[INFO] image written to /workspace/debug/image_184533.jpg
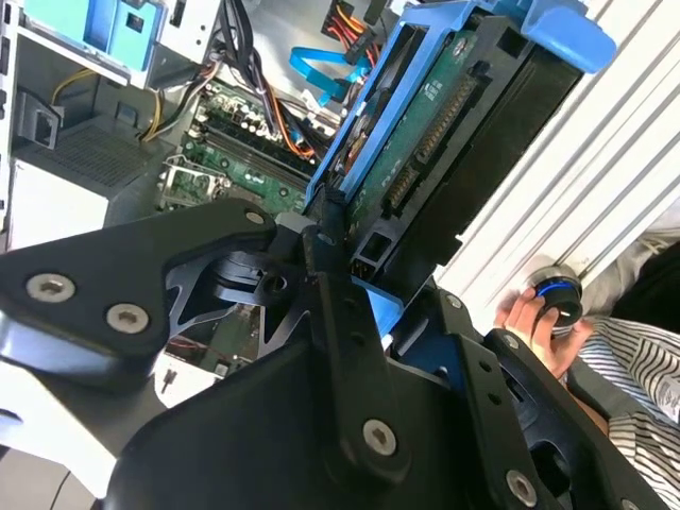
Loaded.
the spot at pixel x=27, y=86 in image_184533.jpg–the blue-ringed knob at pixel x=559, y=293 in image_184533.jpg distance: 58.4 cm
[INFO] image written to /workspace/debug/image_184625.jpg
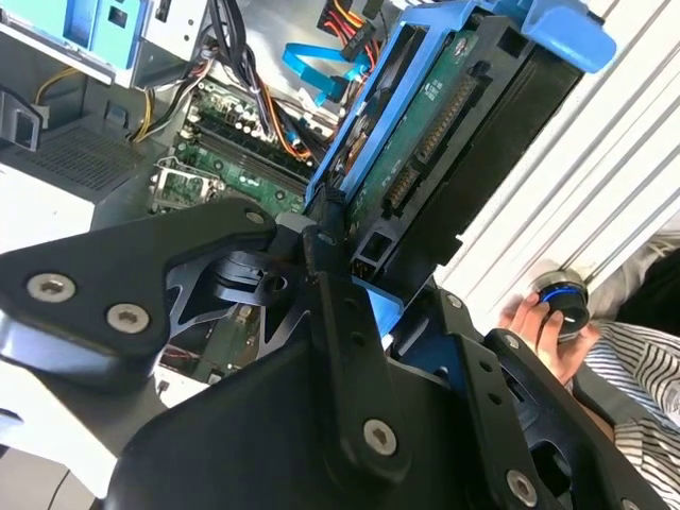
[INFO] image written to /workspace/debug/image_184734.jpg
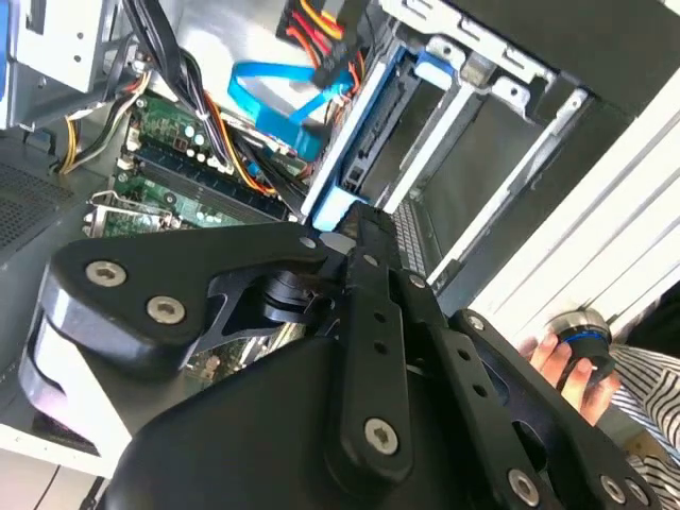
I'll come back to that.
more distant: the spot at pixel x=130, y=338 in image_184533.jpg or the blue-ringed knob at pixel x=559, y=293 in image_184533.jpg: The blue-ringed knob at pixel x=559, y=293 in image_184533.jpg
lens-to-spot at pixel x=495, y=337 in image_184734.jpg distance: 11.8 cm
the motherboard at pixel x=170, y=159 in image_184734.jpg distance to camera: 34.1 cm
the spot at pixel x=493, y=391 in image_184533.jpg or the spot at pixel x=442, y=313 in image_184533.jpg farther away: The spot at pixel x=442, y=313 in image_184533.jpg
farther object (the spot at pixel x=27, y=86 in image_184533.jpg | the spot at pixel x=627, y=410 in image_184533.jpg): The spot at pixel x=627, y=410 in image_184533.jpg
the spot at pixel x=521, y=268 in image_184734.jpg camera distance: 42.5 cm
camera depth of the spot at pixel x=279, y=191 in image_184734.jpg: 29.9 cm
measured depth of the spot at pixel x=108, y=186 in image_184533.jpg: 37.5 cm
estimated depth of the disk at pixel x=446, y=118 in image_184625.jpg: 10.7 cm
